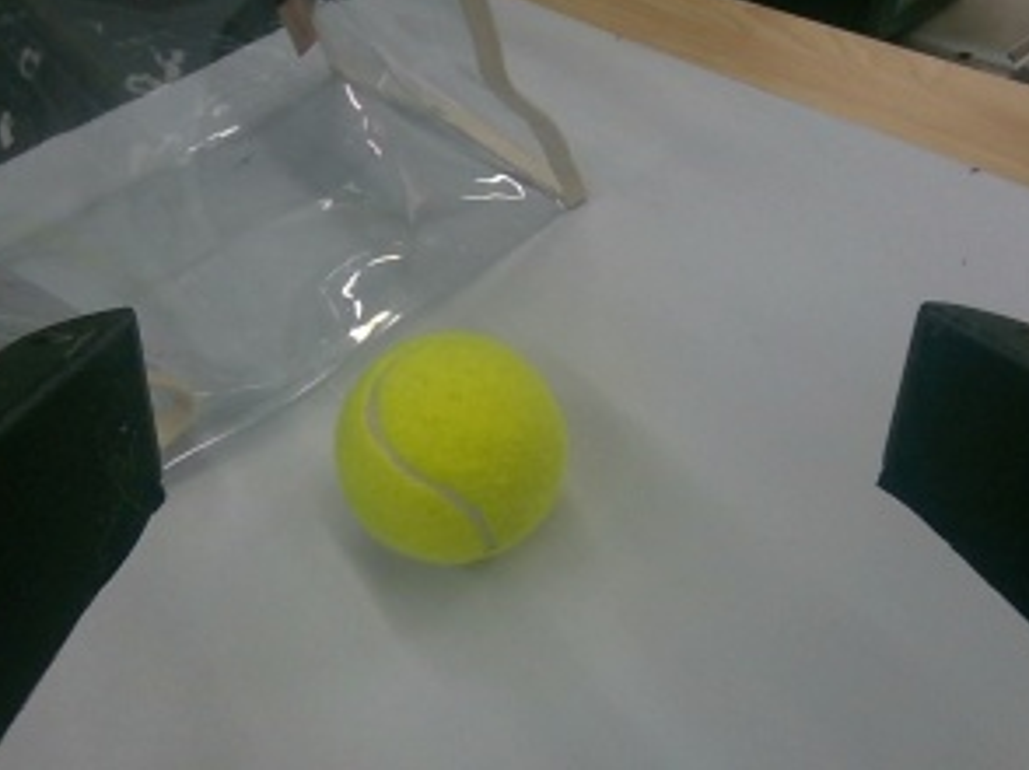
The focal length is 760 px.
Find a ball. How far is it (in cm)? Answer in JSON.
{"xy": [453, 446], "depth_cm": 19.2}
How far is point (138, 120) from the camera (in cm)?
47.4
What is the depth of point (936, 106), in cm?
36.1
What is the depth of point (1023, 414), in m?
0.074
